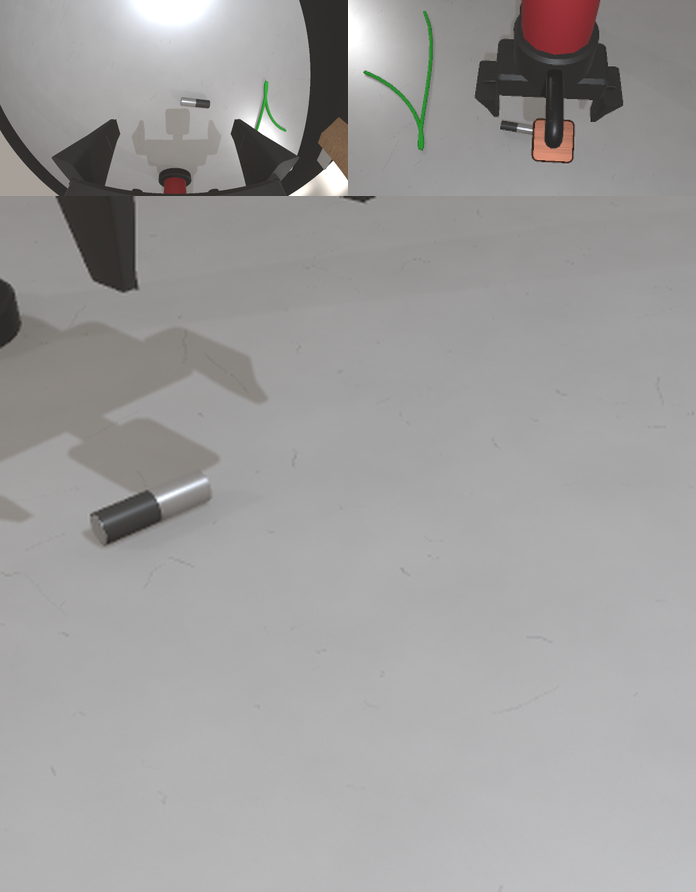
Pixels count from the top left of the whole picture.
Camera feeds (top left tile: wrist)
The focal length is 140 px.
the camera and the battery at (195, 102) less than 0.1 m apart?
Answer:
No
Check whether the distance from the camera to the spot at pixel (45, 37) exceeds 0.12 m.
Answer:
Yes
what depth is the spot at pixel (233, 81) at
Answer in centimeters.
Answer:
22.5
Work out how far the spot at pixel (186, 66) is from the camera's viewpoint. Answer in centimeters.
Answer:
21.6
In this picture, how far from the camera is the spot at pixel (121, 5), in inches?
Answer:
6.7
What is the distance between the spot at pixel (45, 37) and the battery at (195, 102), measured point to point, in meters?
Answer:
0.338
